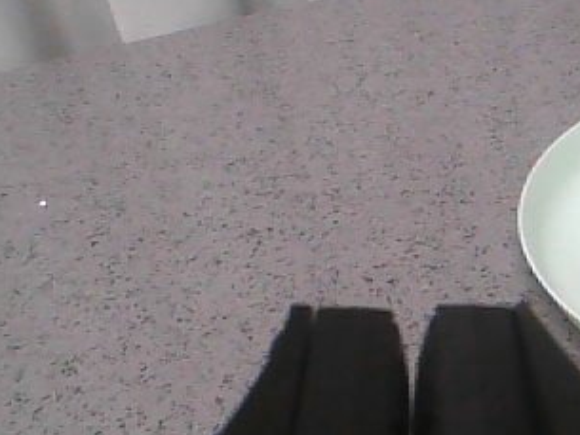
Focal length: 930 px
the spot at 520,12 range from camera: 55.4 cm
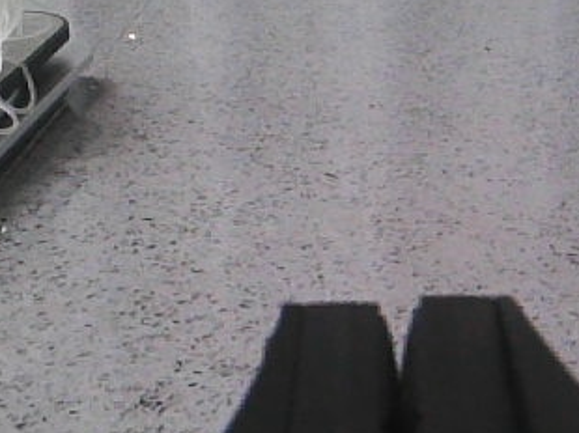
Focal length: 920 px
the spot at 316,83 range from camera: 44.9 cm
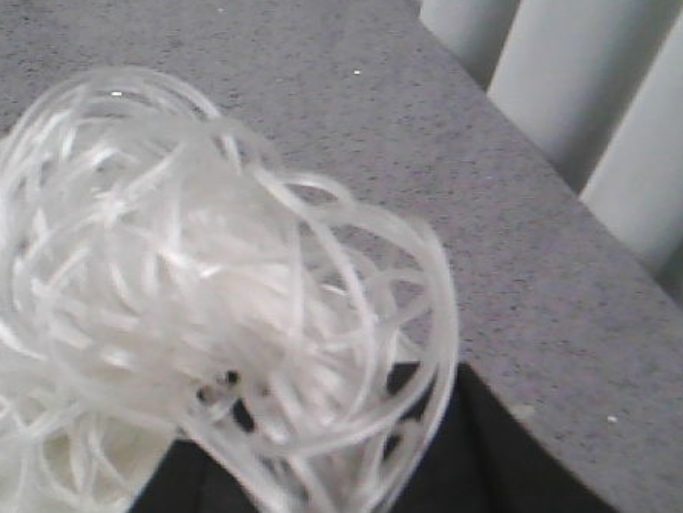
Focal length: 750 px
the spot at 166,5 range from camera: 65.3 cm
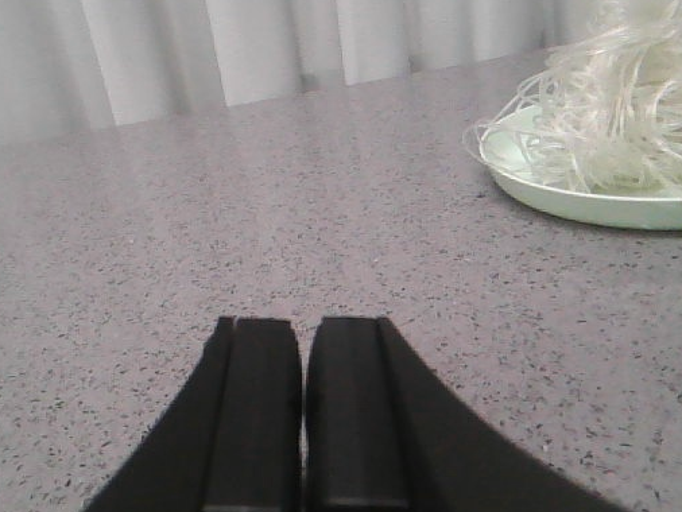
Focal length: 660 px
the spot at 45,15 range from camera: 66.7 cm
